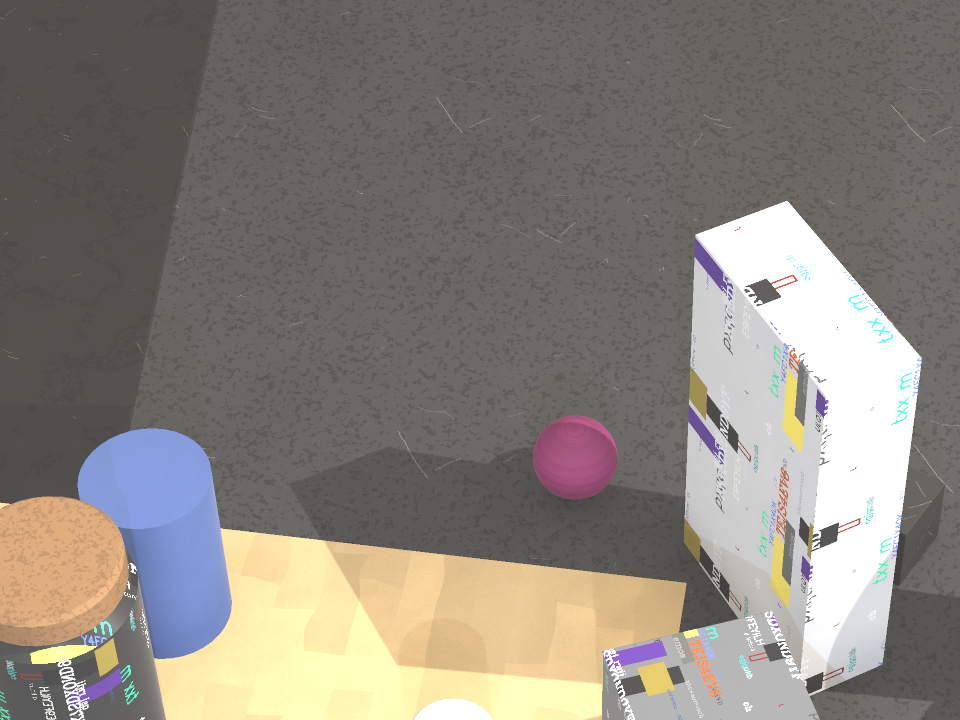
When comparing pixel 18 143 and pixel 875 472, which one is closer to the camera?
pixel 875 472

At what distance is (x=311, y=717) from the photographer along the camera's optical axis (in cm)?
107.9

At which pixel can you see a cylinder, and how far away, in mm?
(165, 532), 1047 mm

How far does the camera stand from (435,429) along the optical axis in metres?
1.188

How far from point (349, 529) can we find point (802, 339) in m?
0.266

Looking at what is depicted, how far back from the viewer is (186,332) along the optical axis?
4.052ft

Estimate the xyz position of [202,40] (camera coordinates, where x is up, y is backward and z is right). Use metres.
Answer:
(0.320, -2.654, -0.278)

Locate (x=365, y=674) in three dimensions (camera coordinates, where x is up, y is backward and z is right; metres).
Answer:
(-0.130, -1.094, -0.047)

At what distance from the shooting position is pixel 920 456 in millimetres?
1168

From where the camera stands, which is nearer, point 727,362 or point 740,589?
point 727,362

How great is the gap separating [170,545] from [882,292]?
0.378 meters

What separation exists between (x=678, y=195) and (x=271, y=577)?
0.299 m

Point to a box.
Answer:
[797,441]

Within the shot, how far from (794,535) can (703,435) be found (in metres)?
0.071

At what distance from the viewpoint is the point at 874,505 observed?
1.007 meters

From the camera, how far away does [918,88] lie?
4.393ft

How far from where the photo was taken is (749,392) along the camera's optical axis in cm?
101.1

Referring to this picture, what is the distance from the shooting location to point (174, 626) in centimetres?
108.8

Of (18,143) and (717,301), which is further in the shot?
(18,143)
